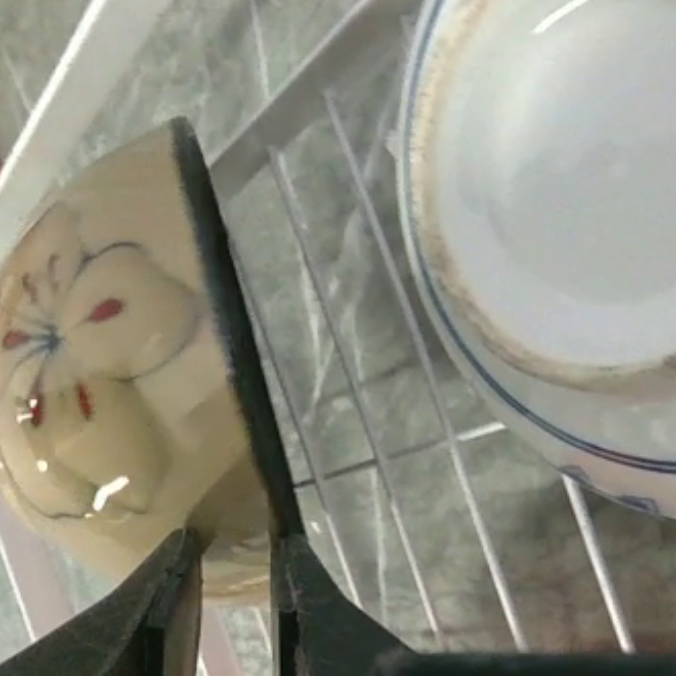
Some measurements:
Input: I need to line up with the tan flower-painted bowl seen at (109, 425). How far sideways?
1. 23 millimeters to the right
2. 23 millimeters to the left
Output: 2
Input: Along the gripper's forward direction, how far do the fingertips have left to the tan flower-painted bowl?
Output: 6 millimeters.
